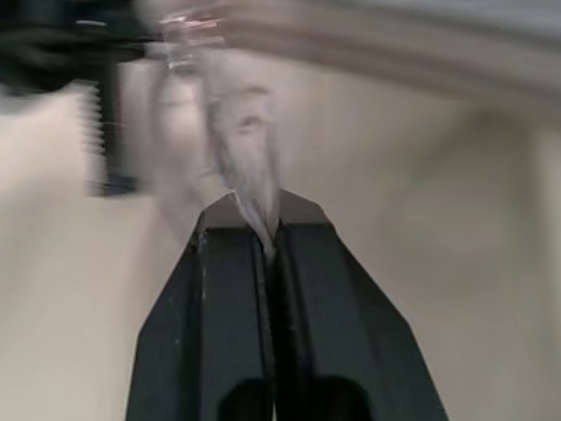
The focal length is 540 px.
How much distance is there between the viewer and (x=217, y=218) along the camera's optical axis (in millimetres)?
77

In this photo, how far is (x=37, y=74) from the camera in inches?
5.24

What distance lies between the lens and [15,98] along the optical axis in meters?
0.139

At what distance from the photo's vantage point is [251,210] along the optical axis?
0.259 ft

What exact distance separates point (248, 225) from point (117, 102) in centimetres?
8.5

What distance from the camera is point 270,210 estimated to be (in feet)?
0.259

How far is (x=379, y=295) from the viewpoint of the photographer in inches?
2.82

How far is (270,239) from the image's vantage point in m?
0.076

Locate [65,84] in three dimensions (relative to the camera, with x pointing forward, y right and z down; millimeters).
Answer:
(142, -59, -35)

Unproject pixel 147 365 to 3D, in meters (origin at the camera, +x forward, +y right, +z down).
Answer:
(0.062, -0.015, 0.018)

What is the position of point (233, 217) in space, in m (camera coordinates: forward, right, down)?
(0.077, -0.007, 0.001)

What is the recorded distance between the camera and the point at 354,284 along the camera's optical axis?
71mm

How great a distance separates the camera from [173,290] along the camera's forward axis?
70mm
